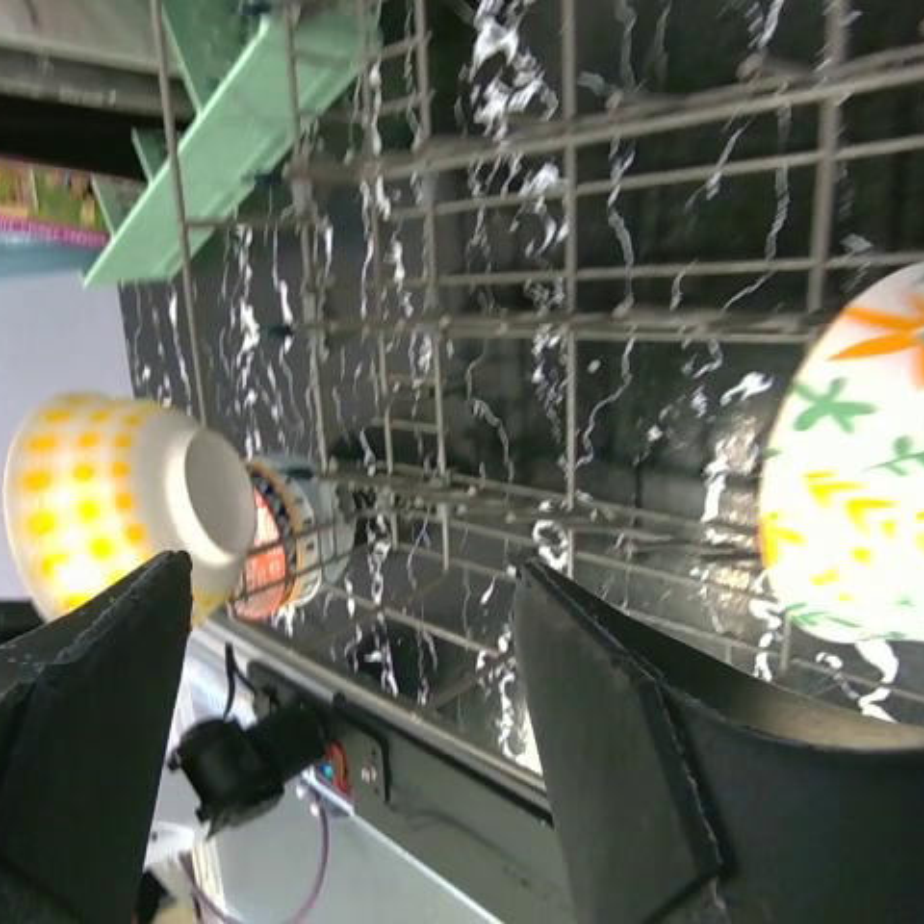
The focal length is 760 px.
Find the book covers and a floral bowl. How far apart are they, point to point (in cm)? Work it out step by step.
Book covers: pixel (2, 193), depth ≈ 57.5 cm
Floral bowl: pixel (876, 484), depth ≈ 19.3 cm
Difference across the image ≈ 46.0 cm
Depth difference = 57.5 − 19.3 = 38.2 cm
Straight-line distance = √(difference across the image² + depth difference²) = √(46.0² + 38.2²) = 59.8 cm
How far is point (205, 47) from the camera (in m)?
0.478
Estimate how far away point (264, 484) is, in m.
0.523
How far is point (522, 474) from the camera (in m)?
0.468
